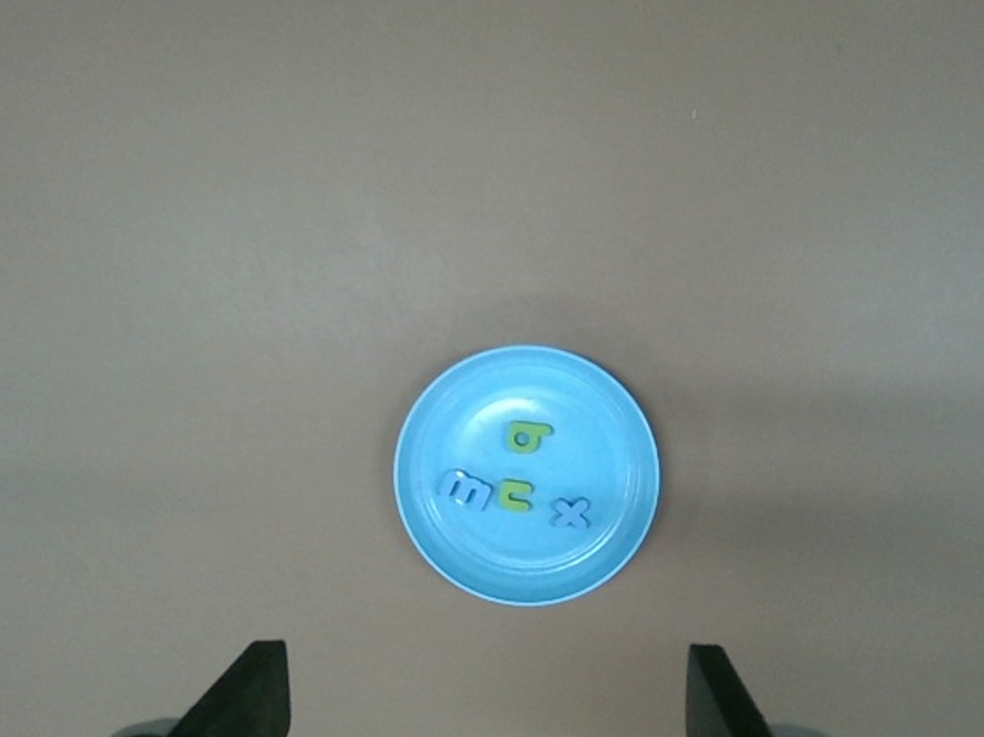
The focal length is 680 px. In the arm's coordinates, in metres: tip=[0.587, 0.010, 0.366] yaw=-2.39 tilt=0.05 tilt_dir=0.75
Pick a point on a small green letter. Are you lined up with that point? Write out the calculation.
Small green letter: at (526, 435)
Where the gripper would land: (541, 464)
Gap right in the image ≈ -0.011 m
Gap up in the image ≈ 0.022 m
Image right, in the arm's axes = (cos(yaw), sin(yaw)) = (cos(-2.39), sin(-2.39)) = (-0.731, -0.683)
Image up, in the arm's axes = (-sin(yaw), cos(yaw)) = (0.683, -0.731)
Move = gap right × image right + gap up × image up = -0.011 × (-0.731, -0.683) + 0.022 × (0.683, -0.731) = (0.023, -0.009) m
New position = tip + move = (0.587, 0.010) + (0.023, -0.009) = (0.610, 0.001) m
Length of the move = √(0.023² + (-0.009)²) = 0.025 m
Lined up (within 0.02 m)? 0.025 ≥ 0.02, so no
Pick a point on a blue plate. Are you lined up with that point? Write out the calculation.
Blue plate: at (526, 472)
Where the gripper would land: (541, 464)
Gap right in the image ≈ -0.011 m
Gap up in the image ≈ -0.006 m
Image right, in the arm's axes = (cos(yaw), sin(yaw)) = (cos(-2.39), sin(-2.39)) = (-0.731, -0.683)
Image up, in the arm's axes = (-sin(yaw), cos(yaw)) = (0.683, -0.731)
Move = gap right × image right + gap up × image up = -0.011 × (-0.731, -0.683) + (-0.006) × (0.683, -0.731) = (0.004, 0.012) m
New position = tip + move = (0.587, 0.010) + (0.004, 0.012) = (0.591, 0.022) m
Length of the move = √(0.004² + 0.012²) = 0.013 m
Lined up (within 0.02 m)? 0.013 < 0.02, so yes
